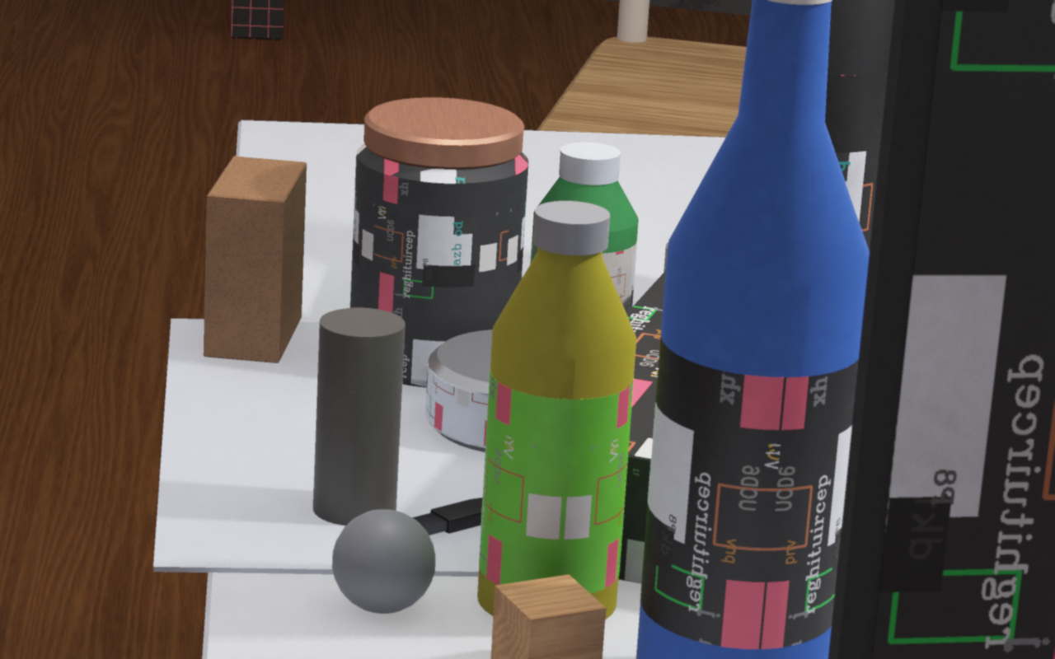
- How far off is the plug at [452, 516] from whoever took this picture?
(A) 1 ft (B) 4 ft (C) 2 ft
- (B)
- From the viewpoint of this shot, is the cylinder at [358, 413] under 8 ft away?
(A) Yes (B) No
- (A)
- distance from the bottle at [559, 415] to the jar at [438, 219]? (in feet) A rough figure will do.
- 1 ft
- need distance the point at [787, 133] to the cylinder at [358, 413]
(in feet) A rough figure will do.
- 1 ft
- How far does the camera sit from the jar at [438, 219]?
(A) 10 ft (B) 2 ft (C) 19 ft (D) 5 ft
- (D)
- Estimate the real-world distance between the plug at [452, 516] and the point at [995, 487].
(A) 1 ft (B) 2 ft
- (B)
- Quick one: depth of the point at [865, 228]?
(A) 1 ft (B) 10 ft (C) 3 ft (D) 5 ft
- (D)
